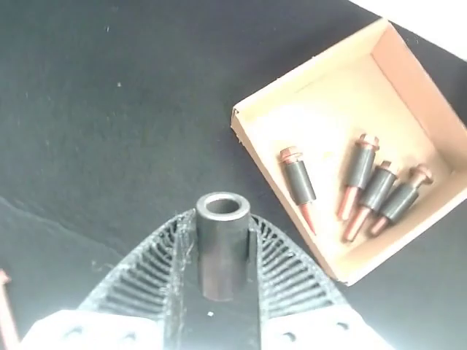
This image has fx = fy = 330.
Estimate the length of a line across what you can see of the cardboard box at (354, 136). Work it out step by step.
Actual span ≈ 16.0 cm
Endpoints: (306, 62), (418, 235)
Span in pixels = sqrt((418 - 306)^2 + (235 - 62)^2) = 206 px
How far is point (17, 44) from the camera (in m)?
0.306
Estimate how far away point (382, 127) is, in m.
0.304
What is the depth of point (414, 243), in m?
0.292
